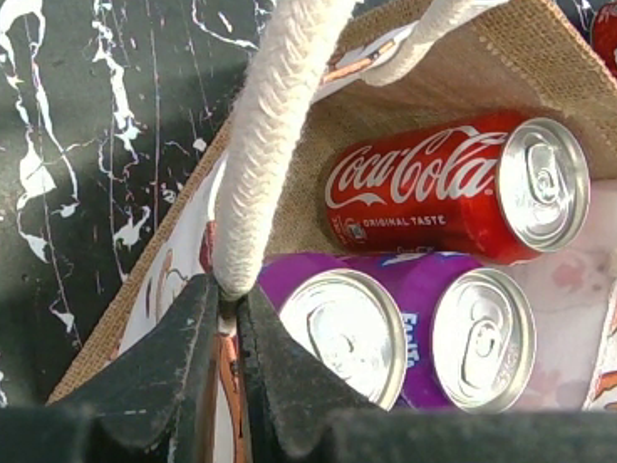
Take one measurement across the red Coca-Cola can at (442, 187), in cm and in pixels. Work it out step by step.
Real size ≈ 11.7 cm
Endpoints: (324, 187), (589, 187)
Apparent size = 589 − 324 = 265 px
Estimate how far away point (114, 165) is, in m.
0.29
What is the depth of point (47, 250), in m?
0.28
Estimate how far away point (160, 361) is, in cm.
9.7
